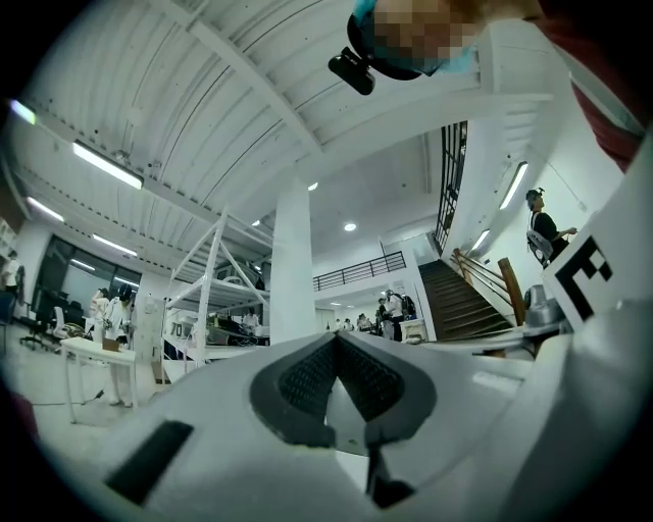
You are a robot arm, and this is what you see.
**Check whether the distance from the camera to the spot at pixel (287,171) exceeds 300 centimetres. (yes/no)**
no

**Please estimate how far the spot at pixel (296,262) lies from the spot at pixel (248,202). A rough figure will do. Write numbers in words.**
one hundred sixty-two centimetres

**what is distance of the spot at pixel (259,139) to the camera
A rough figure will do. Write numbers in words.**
one hundred thirty-four centimetres

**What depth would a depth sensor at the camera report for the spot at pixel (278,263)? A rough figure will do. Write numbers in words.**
one hundred eleven centimetres

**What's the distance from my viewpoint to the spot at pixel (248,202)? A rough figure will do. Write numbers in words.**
two hundred eight centimetres

